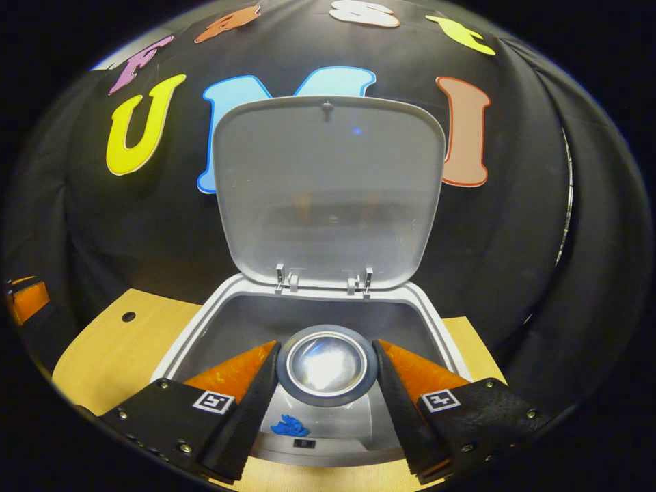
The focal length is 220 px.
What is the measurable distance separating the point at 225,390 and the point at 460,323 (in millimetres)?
647

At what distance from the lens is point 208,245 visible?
1.459ft

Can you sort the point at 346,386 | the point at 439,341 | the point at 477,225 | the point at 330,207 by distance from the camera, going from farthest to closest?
the point at 477,225 > the point at 330,207 > the point at 439,341 > the point at 346,386

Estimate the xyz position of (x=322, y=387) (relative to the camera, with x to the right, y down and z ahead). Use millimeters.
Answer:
(-3, 91, 100)

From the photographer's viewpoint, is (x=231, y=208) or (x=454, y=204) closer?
(x=231, y=208)

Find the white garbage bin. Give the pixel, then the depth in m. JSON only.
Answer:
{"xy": [187, 335], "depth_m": 0.133}

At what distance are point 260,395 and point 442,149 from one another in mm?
225

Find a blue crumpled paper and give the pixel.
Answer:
(290, 427)

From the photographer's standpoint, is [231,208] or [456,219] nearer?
[231,208]

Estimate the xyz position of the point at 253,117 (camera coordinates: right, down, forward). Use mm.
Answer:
(-59, -118, 140)

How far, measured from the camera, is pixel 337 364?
0.110 m

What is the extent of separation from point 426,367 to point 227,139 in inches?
9.24

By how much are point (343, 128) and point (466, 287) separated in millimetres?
552

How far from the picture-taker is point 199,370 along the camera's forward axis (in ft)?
0.427

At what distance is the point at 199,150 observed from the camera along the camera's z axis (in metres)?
0.354

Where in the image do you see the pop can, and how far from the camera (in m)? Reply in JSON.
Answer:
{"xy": [327, 364], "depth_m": 0.111}

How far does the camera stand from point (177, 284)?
1.649 feet

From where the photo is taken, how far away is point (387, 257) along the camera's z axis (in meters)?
0.201

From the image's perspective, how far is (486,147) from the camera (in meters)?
0.341

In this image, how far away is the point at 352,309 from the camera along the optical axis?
22.6 cm
